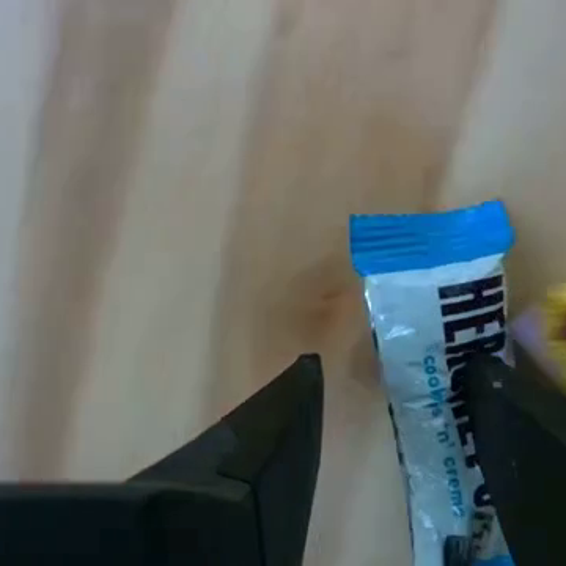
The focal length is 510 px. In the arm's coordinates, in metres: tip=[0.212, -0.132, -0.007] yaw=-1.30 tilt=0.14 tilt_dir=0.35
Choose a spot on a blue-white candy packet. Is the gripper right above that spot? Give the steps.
Blue-white candy packet: at (428, 257)
Spot straight below the gripper: (397, 376)
Gap right in the image ≈ 0.005 m
Gap up in the image ≈ 0.027 m
Image right, in the arm's axes = (cos(yaw), sin(yaw)) = (cos(-1.30), sin(-1.30)) = (0.267, -0.964)
Image up, in the arm's axes = (-sin(yaw), cos(yaw)) = (0.964, 0.267)
Move = gap right × image right + gap up × image up = 0.005 × (0.267, -0.964) + 0.027 × (0.964, 0.267) = (0.027, 0.002) m
Target = tip + move = (0.212, -0.132) + (0.027, 0.002) = (0.239, -0.130) m
Distance to move = √(0.027² + 0.002²) = 0.027 m
Lined up (within 0.02 m)? 0.027 ≥ 0.02, so no
